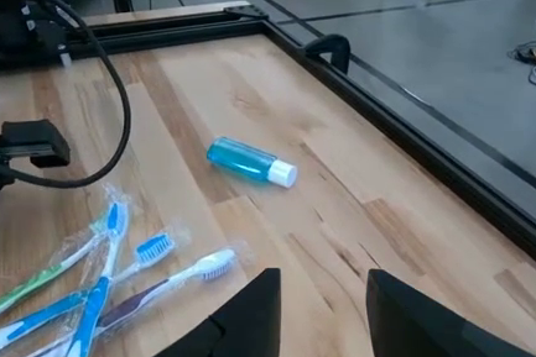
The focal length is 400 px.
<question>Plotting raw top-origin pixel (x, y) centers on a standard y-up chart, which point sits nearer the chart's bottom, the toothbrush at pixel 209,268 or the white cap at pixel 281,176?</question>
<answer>the white cap</answer>
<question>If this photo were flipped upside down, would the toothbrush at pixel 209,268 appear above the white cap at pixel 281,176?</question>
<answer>yes</answer>
